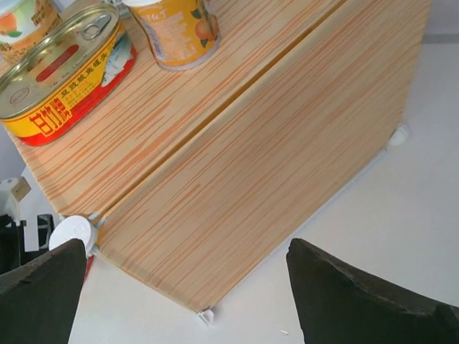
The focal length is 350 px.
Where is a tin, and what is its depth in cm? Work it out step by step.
Pixel: (76, 66)
Endpoints: (6, 129), (122, 25)
Size in the image = √((122 - 6)² + (129 - 25)²) = 156 px
Real size ≈ 13.8 cm
Depth = focal length × real size / size in the image = 350 × 13.8 / 156 = 31.0 cm
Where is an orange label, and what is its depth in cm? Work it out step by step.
Pixel: (180, 26)
Endpoints: (149, 41), (211, 13)
Size in the image = √((211 - 149)² + (41 - 13)²) = 68 px
Real size ≈ 5.6 cm
Depth = focal length × real size / size in the image = 350 × 5.6 / 68 = 28.8 cm
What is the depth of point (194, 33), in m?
0.282
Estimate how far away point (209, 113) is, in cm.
26.4
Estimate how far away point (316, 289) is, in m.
0.117
